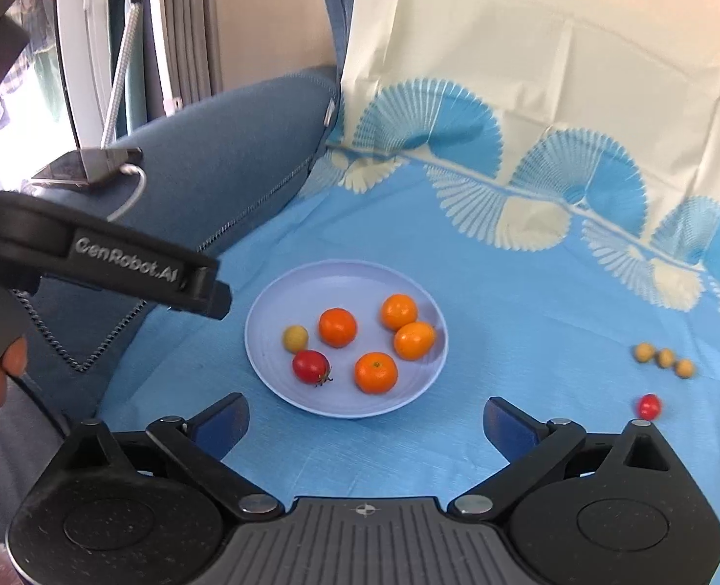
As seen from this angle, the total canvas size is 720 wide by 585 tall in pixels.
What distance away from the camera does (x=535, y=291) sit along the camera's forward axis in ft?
1.407

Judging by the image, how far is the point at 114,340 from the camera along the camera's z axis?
0.301 meters

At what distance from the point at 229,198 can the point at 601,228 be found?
1.907 ft

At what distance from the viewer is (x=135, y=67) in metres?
0.593

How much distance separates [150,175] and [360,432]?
0.326 m

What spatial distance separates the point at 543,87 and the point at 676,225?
0.346 m

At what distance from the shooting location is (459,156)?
57.3 cm

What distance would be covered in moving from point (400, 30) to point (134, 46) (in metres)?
0.562

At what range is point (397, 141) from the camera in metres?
0.580

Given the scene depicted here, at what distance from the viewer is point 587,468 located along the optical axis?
0.073m

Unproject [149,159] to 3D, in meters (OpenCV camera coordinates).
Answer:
(-0.228, -0.147, 0.332)

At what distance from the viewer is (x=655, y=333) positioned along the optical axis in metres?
0.378

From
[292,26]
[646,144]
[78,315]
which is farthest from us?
[292,26]

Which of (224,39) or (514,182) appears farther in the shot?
(224,39)

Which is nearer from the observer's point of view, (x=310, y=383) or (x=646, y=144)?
(x=310, y=383)

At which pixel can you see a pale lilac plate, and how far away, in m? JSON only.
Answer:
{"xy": [278, 302], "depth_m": 0.374}

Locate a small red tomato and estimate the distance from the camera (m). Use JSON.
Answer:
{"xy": [649, 406], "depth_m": 0.283}

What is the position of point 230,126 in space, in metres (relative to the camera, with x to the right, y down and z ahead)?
(-0.173, -0.223, 0.434)

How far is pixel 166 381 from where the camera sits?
0.991 ft
